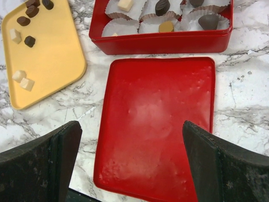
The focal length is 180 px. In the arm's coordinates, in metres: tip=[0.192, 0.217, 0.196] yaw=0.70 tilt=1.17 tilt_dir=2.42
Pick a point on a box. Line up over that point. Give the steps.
Box: pixel (164, 42)
Spot straight below the gripper: (170, 139)
Gap right in the image ~ 0.006 m, after correcting for the viewing angle (in raw pixels, the point is left of the landing spot)
Gap up in the image ~ 0.161 m
Image right, in the arm's axes = (cos(yaw), sin(yaw)) = (cos(0.70), sin(0.70)) = (0.765, 0.644)
Image up, in the arm's axes = (-sin(yaw), cos(yaw)) = (-0.644, 0.765)
Move = gap right * image right + gap up * image up = 0.006 * (0.765, 0.644) + 0.161 * (-0.644, 0.765) = (-0.099, 0.127) m
Goal = tip + move = (0.192, 0.217) + (-0.099, 0.127) = (0.093, 0.344) m
Distance to move = sqrt((-0.099)**2 + 0.127**2) = 0.161 m
Lined up before the move (within 0.02 m)? 0.161 >= 0.02, so no
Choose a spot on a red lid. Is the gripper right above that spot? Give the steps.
Red lid: pixel (159, 117)
Spot straight below the gripper: (170, 139)
Gap right in the image ~ -0.017 m
Gap up in the image ~ 0.039 m
Image right, in the arm's axes = (cos(yaw), sin(yaw)) = (cos(0.70), sin(0.70)) = (0.765, 0.644)
Image up, in the arm's axes = (-sin(yaw), cos(yaw)) = (-0.644, 0.765)
Move = gap right * image right + gap up * image up = -0.017 * (0.765, 0.644) + 0.039 * (-0.644, 0.765) = (-0.038, 0.019) m
Goal = tip + move = (0.192, 0.217) + (-0.038, 0.019) = (0.154, 0.236) m
Distance to move = sqrt((-0.038)**2 + 0.019**2) = 0.042 m
Lined up (within 0.02 m)? 0.042 >= 0.02, so no
